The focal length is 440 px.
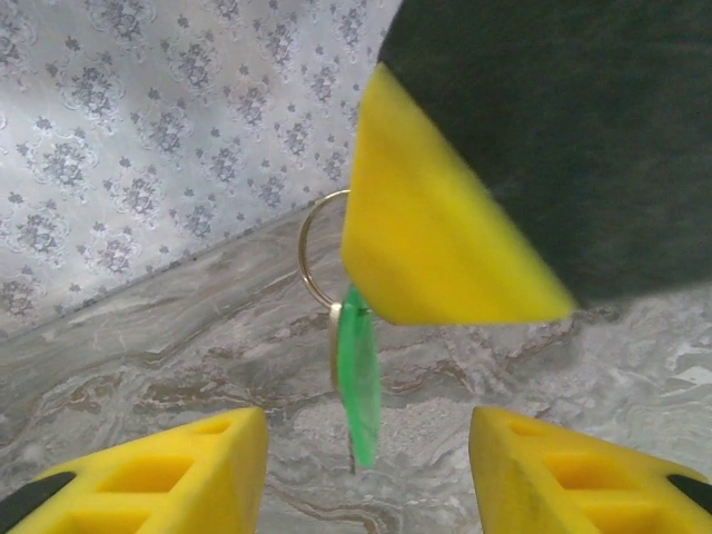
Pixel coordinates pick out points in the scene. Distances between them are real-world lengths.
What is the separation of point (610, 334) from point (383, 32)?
1.716 feet

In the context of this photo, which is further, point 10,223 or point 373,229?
point 10,223

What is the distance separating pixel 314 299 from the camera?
0.52 m

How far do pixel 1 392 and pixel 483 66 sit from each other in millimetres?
576

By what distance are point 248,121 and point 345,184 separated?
0.21 metres

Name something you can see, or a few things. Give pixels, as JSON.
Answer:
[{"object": "green key", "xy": [359, 378]}]

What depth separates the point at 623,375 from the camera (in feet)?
1.32

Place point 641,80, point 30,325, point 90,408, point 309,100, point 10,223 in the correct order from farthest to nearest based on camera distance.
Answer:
point 309,100 → point 30,325 → point 10,223 → point 90,408 → point 641,80

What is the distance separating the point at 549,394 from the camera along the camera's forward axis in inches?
15.49

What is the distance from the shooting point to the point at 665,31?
37 millimetres

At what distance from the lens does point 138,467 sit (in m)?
0.07

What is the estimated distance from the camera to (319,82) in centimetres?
63.1

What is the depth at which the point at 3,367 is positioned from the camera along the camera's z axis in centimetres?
47.2

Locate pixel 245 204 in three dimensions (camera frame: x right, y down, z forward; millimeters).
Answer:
(-171, -94, 644)

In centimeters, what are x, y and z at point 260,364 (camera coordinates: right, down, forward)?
(-10.3, 9.9, 44.7)

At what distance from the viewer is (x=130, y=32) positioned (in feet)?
1.53

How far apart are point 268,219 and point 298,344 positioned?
277 millimetres

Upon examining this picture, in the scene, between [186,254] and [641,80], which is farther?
[186,254]
